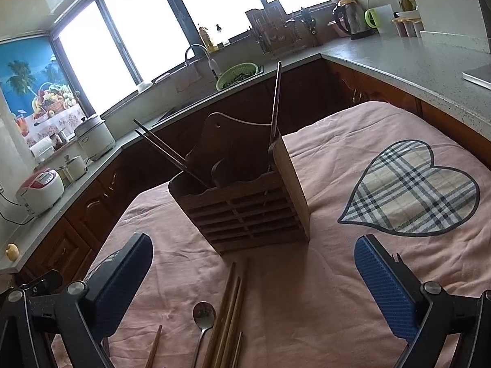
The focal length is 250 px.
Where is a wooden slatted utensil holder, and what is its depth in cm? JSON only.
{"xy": [256, 204], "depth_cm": 28.2}
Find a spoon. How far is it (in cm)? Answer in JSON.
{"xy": [204, 314], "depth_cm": 25.1}
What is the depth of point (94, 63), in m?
1.873
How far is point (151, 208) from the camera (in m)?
0.567
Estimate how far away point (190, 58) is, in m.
1.776
